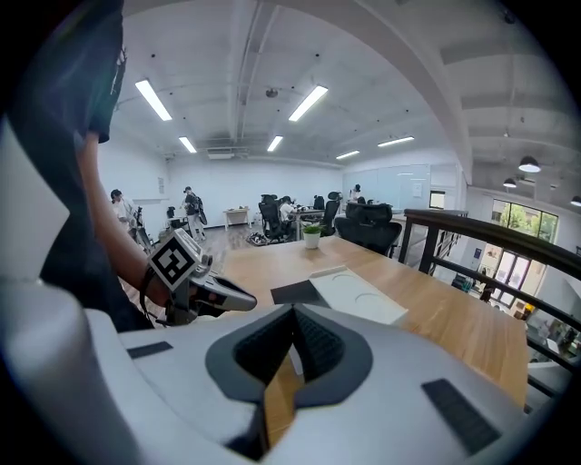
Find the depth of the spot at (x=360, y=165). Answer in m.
5.33 m.

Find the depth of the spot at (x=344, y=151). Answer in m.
5.58 m.

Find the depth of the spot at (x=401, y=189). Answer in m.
4.12 m.

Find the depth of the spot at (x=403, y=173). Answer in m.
3.97 m.

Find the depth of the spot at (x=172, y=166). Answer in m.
3.97 m.

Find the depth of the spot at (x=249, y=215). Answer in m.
5.19 m.

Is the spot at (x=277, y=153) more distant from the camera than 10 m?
No.

